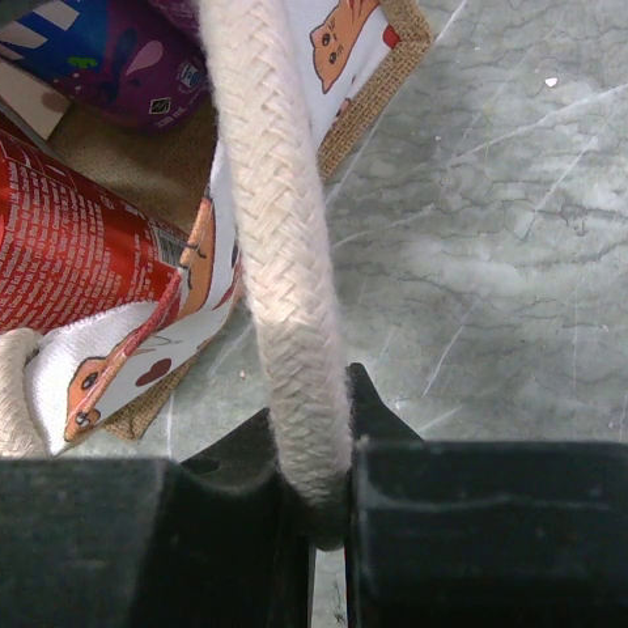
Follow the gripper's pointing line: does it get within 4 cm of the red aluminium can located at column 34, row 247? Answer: No
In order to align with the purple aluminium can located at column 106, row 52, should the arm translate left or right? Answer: Pretty sure it's left.
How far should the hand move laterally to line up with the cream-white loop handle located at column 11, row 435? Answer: It's 6.6 cm left.
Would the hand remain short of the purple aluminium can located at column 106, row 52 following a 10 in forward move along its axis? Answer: No
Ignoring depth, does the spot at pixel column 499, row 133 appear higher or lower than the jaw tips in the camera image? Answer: The spot at pixel column 499, row 133 is higher in the camera image.
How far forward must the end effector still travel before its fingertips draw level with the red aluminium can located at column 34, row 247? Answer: 1.5 cm or so.
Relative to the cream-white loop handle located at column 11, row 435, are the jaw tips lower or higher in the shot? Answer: In the shot, the jaw tips appear higher than the cream-white loop handle located at column 11, row 435.
